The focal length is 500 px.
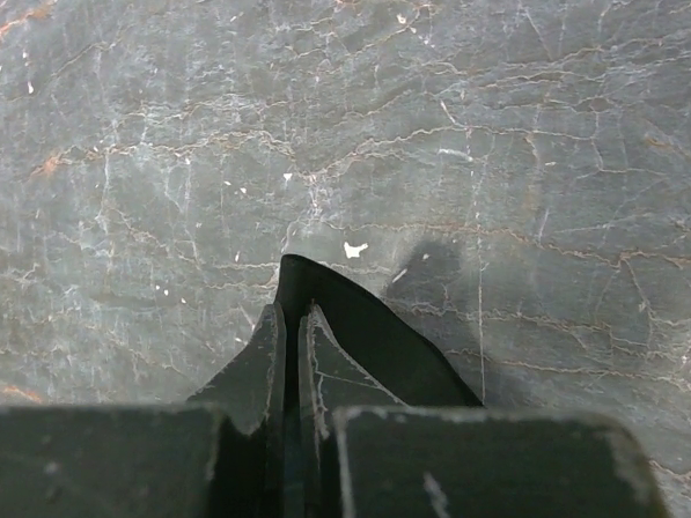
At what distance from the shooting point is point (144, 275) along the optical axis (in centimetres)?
27.5

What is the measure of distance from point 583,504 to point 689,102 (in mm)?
161

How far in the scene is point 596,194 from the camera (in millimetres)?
167

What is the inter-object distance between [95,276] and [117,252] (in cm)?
2.8

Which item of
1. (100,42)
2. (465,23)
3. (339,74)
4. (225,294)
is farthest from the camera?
(100,42)

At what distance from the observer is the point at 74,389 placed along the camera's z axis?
1.039 ft

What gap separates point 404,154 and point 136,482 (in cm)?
17.9

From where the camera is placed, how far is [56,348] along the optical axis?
0.324 metres

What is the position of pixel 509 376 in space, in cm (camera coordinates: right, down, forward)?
(5.8, 4.2, 18.4)

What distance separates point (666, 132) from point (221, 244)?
0.600 feet

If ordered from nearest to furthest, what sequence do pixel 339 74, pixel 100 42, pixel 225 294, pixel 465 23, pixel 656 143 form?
pixel 656 143
pixel 465 23
pixel 339 74
pixel 225 294
pixel 100 42

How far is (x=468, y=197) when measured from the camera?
187 mm

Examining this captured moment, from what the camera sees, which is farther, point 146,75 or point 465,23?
point 146,75

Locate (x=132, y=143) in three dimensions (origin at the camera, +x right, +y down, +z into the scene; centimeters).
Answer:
(-12.1, -6.5, 27.3)

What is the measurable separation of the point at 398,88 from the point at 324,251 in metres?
0.073

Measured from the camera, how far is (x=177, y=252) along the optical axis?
10.27 inches

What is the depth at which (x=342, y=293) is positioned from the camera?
161mm

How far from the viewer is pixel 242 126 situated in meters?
0.234

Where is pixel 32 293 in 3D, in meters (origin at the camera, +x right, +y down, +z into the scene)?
(-0.221, 0.024, 0.333)

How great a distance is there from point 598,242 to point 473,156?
0.164ft

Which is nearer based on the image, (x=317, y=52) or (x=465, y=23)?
(x=465, y=23)

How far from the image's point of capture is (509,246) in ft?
0.594

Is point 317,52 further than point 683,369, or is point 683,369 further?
point 317,52
